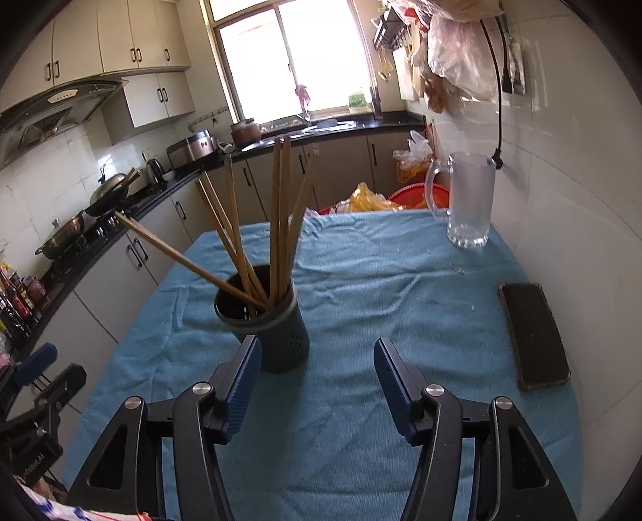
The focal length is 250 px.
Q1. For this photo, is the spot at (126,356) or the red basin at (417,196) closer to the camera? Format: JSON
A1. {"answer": "spot at (126,356)"}

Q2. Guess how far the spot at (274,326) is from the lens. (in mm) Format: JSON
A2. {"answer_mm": 218}

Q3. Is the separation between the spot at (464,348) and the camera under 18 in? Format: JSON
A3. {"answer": true}

